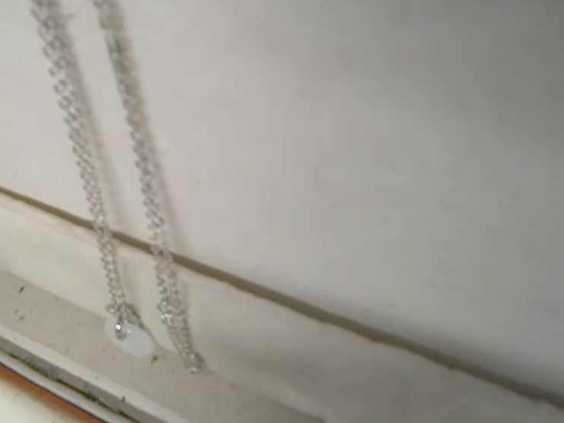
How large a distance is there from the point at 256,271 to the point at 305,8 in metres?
0.05

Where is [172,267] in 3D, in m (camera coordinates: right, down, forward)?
(-0.025, 0.012, 0.110)

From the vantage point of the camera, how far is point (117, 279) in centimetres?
12.2

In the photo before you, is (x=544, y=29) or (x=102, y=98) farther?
(x=102, y=98)

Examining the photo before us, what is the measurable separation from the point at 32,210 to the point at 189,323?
46 millimetres

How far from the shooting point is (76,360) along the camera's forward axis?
14.1cm

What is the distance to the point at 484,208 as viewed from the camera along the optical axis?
0.237 ft

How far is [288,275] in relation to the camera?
0.10m

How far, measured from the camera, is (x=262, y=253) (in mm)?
95

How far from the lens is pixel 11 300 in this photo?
145mm

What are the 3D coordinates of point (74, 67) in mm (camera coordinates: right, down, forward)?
(-33, -21, 74)

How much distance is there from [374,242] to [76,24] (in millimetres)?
54

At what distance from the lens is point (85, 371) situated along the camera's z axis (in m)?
0.14

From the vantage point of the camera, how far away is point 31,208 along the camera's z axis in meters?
0.11

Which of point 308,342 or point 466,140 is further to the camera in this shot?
point 308,342
